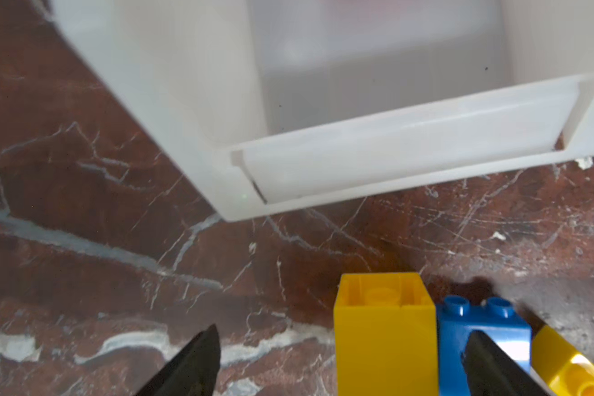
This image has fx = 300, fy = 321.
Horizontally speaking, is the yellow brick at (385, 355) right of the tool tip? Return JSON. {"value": true}
